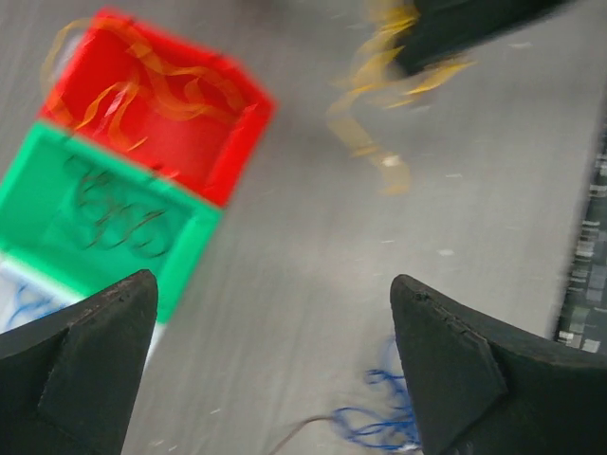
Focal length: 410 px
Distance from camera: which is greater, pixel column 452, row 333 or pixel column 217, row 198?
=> pixel column 217, row 198
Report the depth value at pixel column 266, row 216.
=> 42.2 centimeters
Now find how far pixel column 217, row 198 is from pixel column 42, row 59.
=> 27.4 centimeters
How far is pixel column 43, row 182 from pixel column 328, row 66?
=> 31.3 centimeters
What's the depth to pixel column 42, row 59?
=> 44.2 centimeters
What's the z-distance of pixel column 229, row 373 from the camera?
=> 40.3 centimeters
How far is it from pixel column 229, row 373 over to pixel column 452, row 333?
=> 34.7 centimeters
